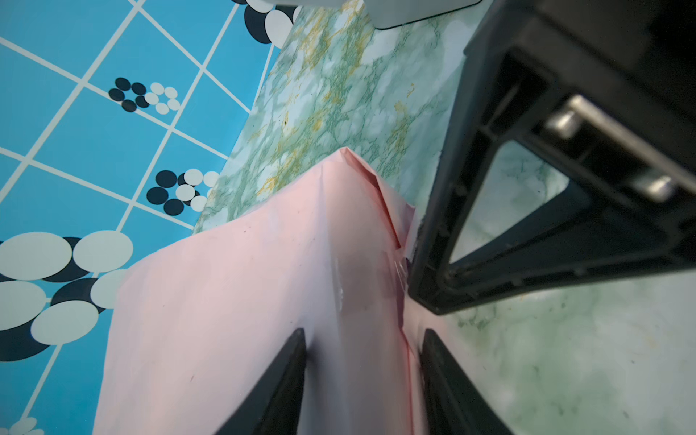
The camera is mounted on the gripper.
(1) I'd like to know which is nearer the camera: pixel (137, 115) or pixel (615, 335).
Solution: pixel (615, 335)
(2) Estimate the distance from the camera to pixel (178, 126). Answer in centimetres.
Solution: about 35.5cm
(3) Pixel (276, 128) or pixel (206, 291), which one's closer?
Solution: pixel (206, 291)
